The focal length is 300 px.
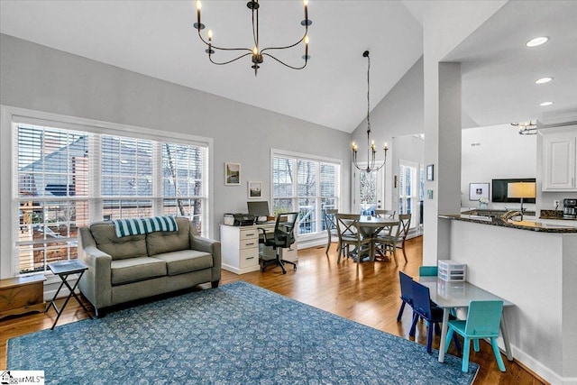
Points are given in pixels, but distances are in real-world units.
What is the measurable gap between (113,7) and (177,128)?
1713 mm

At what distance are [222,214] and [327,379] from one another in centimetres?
359

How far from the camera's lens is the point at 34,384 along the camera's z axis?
2037mm

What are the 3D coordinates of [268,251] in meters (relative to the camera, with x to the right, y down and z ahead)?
(-0.38, 1.10, 5.63)

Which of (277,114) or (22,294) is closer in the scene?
(22,294)

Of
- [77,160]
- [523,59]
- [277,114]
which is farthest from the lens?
[277,114]

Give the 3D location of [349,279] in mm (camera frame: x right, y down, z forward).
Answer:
(912, 1298, 4488)

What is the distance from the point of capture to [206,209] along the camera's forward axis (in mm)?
5043

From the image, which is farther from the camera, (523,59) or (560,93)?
(560,93)

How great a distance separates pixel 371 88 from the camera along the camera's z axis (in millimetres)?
6535

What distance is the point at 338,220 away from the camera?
18.5ft

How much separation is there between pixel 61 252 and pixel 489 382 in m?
4.57

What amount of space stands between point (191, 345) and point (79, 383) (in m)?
0.78

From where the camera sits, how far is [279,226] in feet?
16.1

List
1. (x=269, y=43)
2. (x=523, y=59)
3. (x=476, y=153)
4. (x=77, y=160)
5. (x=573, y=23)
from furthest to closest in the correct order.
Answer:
(x=476, y=153) → (x=269, y=43) → (x=77, y=160) → (x=523, y=59) → (x=573, y=23)

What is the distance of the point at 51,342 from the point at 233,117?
402 centimetres

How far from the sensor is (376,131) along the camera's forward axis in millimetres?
7266

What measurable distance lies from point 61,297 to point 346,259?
4412mm

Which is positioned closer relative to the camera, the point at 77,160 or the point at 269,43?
the point at 77,160

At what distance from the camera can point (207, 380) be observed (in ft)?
6.89

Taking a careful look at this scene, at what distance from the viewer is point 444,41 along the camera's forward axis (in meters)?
2.92

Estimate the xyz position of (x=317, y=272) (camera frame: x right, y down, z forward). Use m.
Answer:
(0.47, 1.29, 4.80)

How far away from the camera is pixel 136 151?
430 centimetres
